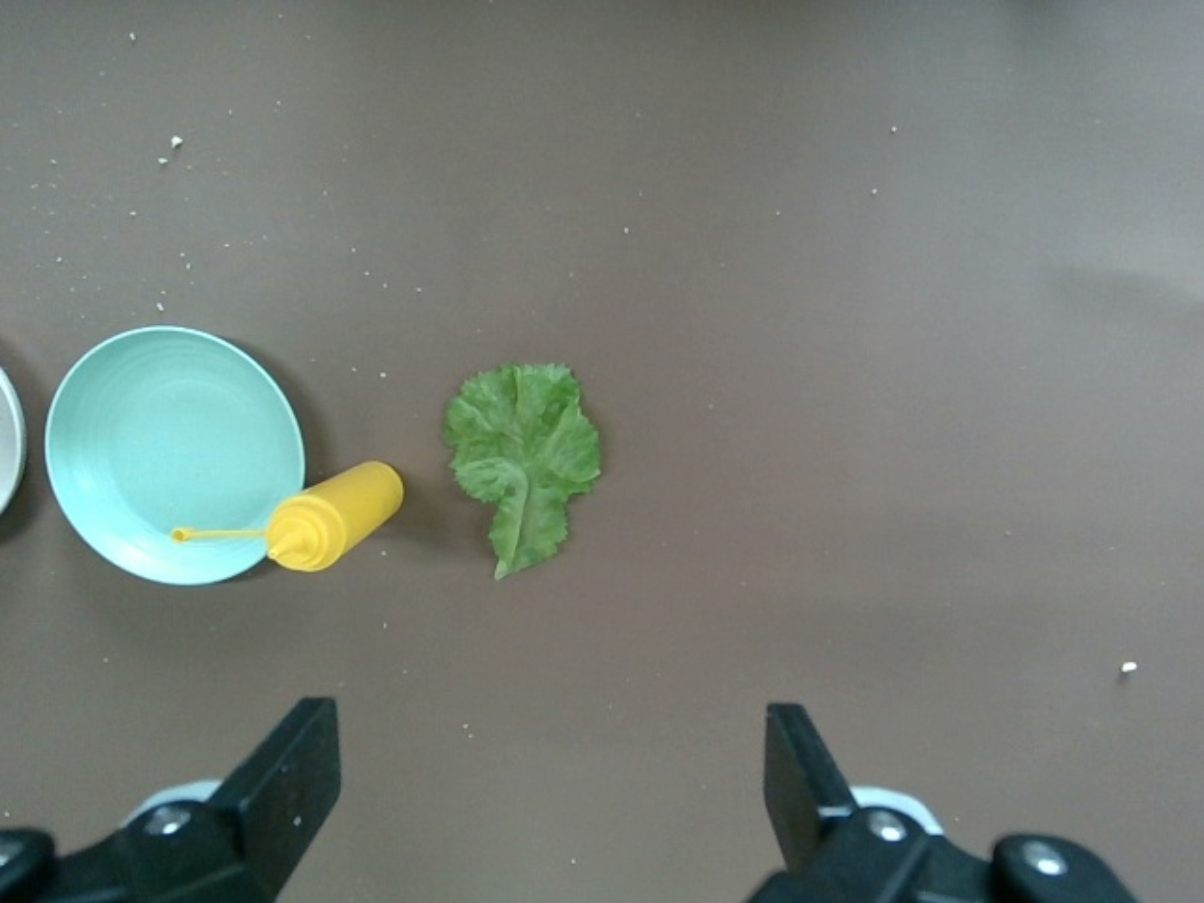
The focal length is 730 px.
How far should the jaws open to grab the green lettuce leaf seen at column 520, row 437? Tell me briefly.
It's about 4.3 inches across.
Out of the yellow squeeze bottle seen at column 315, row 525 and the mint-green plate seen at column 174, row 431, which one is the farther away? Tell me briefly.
The more distant is the mint-green plate.
